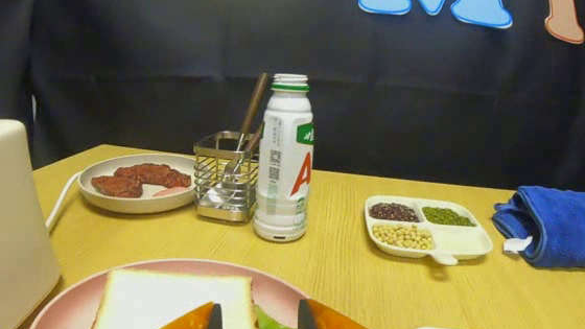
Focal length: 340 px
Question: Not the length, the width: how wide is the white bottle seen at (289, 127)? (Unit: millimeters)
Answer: approx. 55 mm

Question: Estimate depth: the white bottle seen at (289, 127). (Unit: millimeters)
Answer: approx. 341 mm

